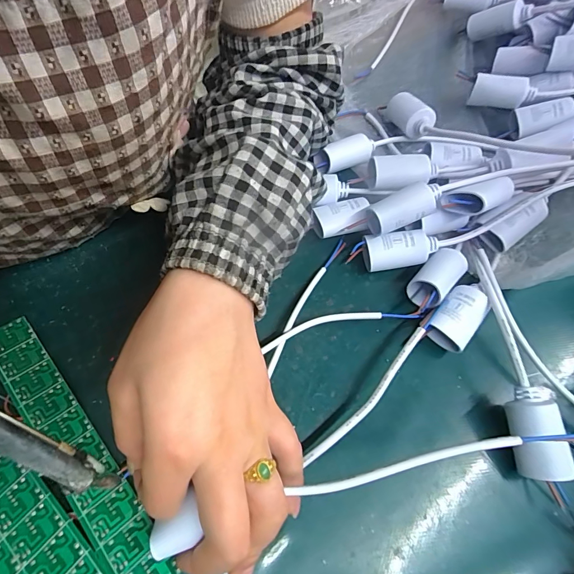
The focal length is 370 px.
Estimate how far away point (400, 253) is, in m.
0.272
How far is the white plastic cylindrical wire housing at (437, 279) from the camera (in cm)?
27.6
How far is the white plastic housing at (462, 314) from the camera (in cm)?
26.6
